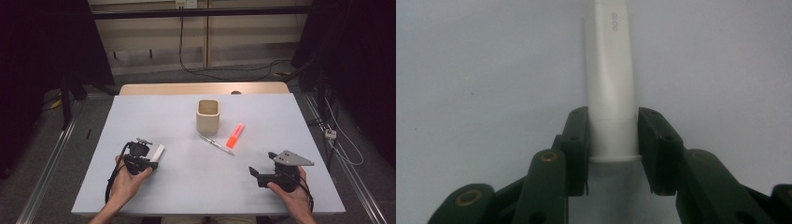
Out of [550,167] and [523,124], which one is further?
[523,124]

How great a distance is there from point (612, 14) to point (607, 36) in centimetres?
1.2

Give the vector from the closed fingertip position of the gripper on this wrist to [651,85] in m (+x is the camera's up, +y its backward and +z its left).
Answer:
(0.023, -0.007, -0.024)

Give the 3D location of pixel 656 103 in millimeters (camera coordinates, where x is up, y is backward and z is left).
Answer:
(5, -119, -36)

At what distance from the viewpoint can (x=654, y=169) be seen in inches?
2.90

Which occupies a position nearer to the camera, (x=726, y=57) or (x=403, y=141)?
(x=403, y=141)

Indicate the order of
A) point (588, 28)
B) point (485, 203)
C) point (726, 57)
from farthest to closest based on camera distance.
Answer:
point (726, 57)
point (588, 28)
point (485, 203)

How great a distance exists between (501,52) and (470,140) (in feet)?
0.172

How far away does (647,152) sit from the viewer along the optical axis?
8.0cm

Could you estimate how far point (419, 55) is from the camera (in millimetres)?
114

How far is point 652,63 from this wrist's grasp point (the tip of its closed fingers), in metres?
0.046

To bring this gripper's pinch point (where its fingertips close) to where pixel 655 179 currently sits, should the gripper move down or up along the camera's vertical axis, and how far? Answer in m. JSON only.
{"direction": "down", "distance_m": 0.017}

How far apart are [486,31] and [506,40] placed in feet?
0.043

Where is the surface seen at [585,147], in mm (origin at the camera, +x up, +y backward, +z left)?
(-13, -71, 3)

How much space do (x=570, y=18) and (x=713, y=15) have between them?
92 millimetres

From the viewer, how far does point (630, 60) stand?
97 mm

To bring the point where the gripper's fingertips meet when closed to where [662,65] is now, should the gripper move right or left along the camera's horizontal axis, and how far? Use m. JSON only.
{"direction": "right", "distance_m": 0.032}

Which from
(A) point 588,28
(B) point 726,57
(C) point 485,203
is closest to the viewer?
(C) point 485,203

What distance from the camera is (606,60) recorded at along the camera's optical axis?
3.73 inches

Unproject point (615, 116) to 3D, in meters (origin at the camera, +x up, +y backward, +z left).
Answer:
(-0.002, -0.089, -0.009)

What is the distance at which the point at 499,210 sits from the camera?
0.059m

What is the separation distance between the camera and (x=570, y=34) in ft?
0.401

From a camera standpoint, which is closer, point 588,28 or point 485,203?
point 485,203

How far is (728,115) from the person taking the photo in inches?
4.73

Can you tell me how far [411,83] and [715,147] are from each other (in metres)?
0.175

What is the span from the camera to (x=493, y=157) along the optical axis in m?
0.108

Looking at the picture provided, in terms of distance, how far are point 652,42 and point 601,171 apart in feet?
0.273
